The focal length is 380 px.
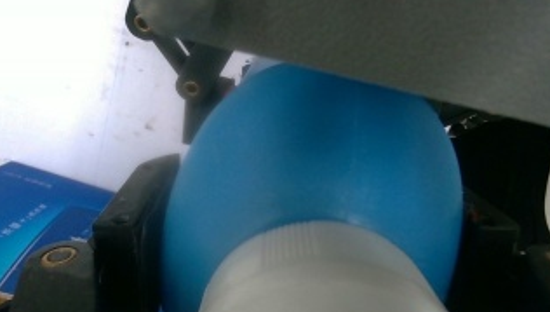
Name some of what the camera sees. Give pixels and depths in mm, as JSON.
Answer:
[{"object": "white cap", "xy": [312, 305], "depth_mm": 46}]

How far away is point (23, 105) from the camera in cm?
33.9

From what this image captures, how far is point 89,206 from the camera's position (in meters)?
0.327

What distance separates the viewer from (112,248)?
69 mm

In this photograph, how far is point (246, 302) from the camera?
0.049 metres

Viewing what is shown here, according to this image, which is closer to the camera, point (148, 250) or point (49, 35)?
point (148, 250)

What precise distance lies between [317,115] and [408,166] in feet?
0.062

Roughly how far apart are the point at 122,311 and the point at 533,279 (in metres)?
0.074

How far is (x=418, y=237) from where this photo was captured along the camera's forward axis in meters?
0.070

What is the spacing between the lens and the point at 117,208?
75mm

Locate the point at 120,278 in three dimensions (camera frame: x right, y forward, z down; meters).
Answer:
(-0.030, 0.070, 0.023)

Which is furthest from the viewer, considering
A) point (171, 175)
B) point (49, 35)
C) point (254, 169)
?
point (49, 35)

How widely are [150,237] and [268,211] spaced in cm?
2.7

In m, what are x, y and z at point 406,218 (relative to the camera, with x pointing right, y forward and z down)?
(0.023, 0.069, 0.011)

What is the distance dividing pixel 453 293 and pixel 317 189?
0.123ft

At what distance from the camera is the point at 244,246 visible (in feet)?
0.199

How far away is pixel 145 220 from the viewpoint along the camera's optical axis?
0.073 m

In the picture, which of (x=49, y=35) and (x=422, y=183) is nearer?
(x=422, y=183)
